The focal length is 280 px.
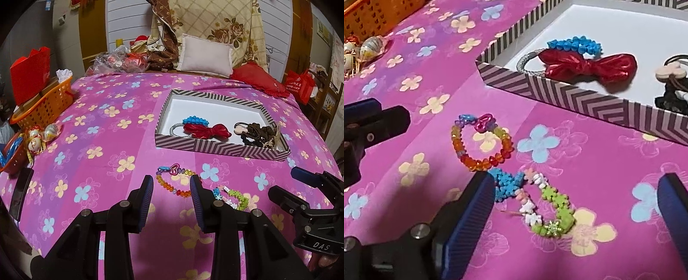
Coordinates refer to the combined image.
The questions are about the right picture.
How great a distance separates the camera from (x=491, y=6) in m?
0.513

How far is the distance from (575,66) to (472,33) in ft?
0.787

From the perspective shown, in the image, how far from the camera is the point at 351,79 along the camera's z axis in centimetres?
49.0

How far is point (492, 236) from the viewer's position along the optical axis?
21.0 cm

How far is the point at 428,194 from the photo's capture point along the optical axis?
0.835 feet

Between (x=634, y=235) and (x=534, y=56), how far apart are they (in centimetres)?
25.1

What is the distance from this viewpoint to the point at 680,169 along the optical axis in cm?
19.3

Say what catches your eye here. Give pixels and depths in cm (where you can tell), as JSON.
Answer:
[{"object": "red bow", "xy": [591, 66], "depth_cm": 26.9}, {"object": "striped box", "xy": [613, 107], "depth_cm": 22.1}, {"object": "pastel flower bracelet", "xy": [541, 203]}, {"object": "rainbow bead bracelet", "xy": [481, 142]}, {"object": "orange basket", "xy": [376, 6], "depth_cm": 54.7}]

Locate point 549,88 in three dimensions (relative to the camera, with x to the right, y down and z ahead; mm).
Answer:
(31, -49, 257)

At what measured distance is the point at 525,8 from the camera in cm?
44.7

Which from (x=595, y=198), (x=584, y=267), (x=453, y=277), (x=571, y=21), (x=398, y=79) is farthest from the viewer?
(x=398, y=79)

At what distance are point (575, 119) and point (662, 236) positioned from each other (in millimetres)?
138

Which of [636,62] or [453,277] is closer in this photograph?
[453,277]

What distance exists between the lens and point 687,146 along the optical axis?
20.2 cm

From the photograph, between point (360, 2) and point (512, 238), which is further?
point (360, 2)

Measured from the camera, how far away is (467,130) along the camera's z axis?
0.293 m

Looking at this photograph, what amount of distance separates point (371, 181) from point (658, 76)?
0.340m

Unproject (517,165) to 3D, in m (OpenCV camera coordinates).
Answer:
(0.000, 0.023, 0.247)
